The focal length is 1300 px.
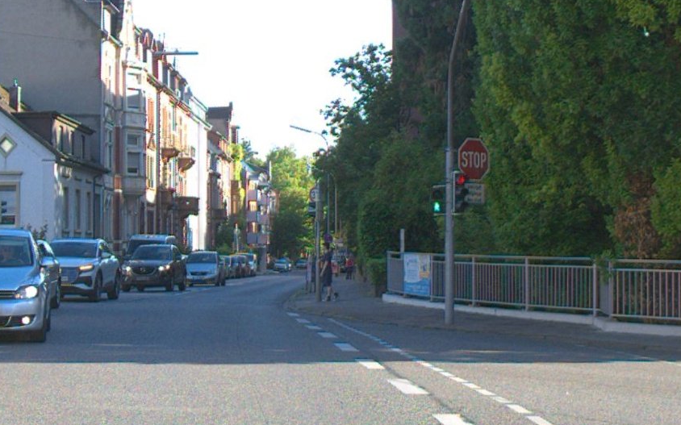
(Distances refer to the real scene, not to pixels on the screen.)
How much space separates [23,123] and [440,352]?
4711cm

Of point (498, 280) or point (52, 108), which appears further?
point (52, 108)

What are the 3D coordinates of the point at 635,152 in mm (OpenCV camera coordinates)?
(5608, -1089, 25272)

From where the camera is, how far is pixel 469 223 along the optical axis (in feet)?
112

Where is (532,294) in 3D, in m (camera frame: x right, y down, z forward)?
(4.47, 1.83, 30.74)

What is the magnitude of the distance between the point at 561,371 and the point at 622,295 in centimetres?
1509

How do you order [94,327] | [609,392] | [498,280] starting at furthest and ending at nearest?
[498,280], [94,327], [609,392]

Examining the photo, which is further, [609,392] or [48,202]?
[48,202]

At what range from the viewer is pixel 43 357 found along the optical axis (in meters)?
15.5

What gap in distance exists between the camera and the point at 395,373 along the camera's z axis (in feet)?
47.7

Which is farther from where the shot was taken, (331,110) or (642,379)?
(331,110)

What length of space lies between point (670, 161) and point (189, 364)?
13305 mm

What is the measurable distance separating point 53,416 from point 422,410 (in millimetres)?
3142

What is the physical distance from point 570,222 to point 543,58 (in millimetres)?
5293

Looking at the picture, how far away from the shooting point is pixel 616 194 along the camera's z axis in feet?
85.2

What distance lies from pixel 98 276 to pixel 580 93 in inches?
568

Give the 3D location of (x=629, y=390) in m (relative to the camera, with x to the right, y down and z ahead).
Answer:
(2.92, 1.72, 13.36)

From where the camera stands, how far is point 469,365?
1606 centimetres

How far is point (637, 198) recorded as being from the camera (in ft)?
84.1

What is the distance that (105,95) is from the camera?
74.7 metres

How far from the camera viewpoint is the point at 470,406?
38.1 feet

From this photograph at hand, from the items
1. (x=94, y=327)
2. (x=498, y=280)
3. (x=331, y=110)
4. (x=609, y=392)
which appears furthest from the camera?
(x=331, y=110)

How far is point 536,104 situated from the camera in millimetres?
26865
